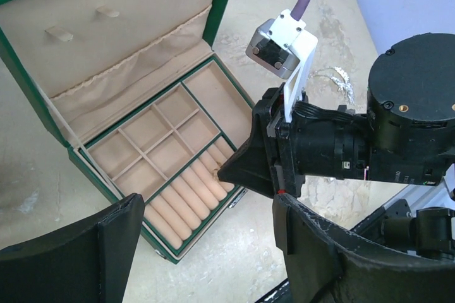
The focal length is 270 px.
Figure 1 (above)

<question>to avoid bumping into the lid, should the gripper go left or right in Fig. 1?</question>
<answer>right</answer>
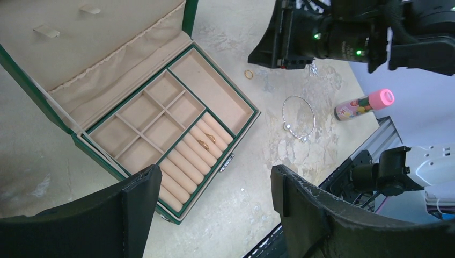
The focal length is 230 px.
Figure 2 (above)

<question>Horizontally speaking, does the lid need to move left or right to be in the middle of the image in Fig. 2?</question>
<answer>right</answer>
